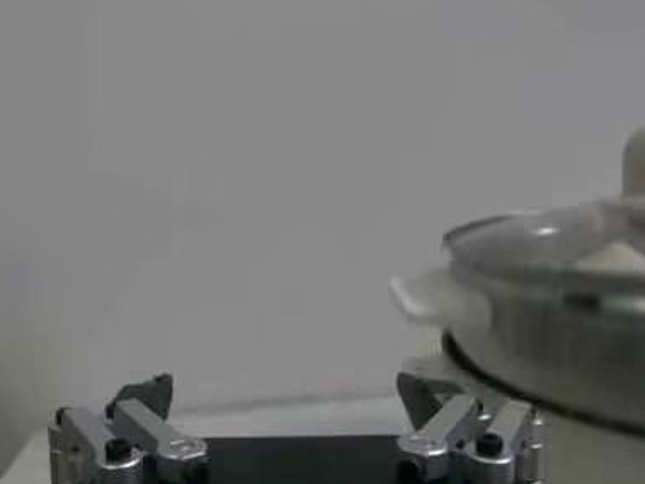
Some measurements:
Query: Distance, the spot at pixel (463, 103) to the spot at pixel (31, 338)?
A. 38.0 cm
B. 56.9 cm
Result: B
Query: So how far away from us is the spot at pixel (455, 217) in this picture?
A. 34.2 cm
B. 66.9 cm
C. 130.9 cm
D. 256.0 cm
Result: B
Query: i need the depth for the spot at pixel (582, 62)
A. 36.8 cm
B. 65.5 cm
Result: B
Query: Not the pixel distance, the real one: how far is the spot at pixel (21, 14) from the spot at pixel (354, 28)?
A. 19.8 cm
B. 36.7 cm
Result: B
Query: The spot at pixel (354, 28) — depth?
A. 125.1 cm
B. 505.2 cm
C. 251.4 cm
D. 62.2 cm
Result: D
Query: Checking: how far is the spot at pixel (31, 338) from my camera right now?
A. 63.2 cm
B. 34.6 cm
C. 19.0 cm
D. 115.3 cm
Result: A
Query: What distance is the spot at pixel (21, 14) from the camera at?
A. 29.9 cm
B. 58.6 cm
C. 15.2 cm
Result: B
